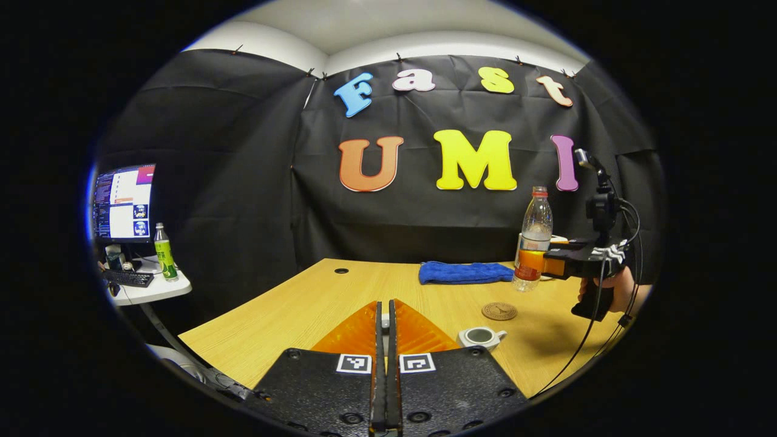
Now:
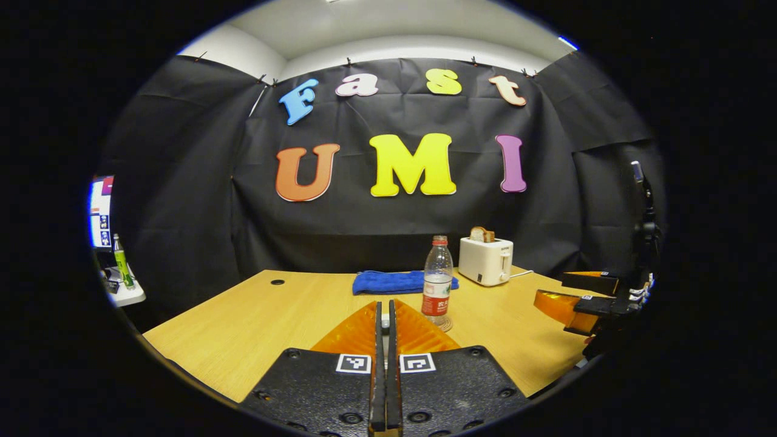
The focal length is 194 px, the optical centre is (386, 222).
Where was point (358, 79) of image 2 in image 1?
[413, 74]
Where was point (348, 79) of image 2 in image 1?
[402, 74]
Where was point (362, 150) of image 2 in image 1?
[426, 143]
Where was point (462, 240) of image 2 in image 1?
[521, 235]
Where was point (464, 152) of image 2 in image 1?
[522, 149]
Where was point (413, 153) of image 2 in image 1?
[476, 148]
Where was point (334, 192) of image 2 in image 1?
[400, 184]
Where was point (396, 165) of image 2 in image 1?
[461, 160]
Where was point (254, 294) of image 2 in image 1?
[318, 282]
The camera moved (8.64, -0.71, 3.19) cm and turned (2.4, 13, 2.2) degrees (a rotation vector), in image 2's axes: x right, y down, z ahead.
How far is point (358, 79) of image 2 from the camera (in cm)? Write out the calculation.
Same point in image 1: (413, 74)
Lens distortion: too large to triangulate
Estimated depth ≈ 78.1 cm
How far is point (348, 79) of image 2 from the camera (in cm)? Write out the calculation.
Same point in image 1: (402, 74)
Lens distortion: too large to triangulate
Estimated depth ≈ 78.3 cm
